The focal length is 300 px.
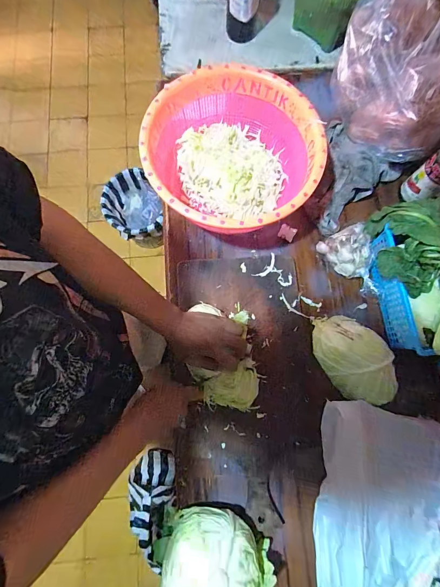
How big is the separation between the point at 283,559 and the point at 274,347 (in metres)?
0.35

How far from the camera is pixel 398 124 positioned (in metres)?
0.57

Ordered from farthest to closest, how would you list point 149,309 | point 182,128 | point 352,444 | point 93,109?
point 93,109 → point 182,128 → point 352,444 → point 149,309

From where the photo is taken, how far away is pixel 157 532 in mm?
1009

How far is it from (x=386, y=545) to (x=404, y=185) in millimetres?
663

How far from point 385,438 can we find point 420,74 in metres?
0.64

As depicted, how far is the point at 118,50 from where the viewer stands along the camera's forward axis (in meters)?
1.61

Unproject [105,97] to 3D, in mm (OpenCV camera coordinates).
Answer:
(-601, -1032, 1582)

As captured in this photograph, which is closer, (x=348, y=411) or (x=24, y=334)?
(x=24, y=334)

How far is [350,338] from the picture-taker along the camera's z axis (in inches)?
20.90

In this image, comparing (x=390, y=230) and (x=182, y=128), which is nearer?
(x=390, y=230)

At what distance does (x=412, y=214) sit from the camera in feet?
1.76

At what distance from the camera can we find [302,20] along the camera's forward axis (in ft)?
2.32

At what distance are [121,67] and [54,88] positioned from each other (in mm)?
375

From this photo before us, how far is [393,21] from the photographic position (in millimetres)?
546

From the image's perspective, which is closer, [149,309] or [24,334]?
[24,334]

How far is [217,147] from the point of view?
2.009 feet

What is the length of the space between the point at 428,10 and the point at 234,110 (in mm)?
360

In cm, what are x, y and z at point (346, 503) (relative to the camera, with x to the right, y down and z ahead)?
(20.4, 33.9, 48.7)

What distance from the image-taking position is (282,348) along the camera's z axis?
59.0cm

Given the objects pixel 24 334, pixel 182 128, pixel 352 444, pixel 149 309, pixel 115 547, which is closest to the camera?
pixel 24 334

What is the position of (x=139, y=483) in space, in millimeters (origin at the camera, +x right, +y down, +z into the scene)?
(-274, 648, 1027)

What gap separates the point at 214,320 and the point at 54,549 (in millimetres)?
343
